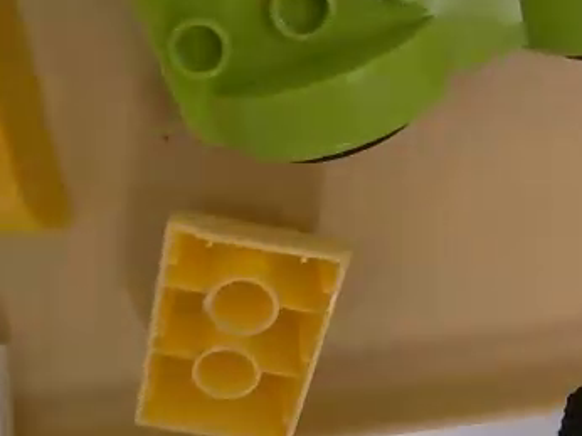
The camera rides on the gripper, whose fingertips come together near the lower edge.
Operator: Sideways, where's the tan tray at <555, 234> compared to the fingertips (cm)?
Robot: 6.4 cm to the right.
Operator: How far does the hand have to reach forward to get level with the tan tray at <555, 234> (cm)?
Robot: About 4.8 cm.
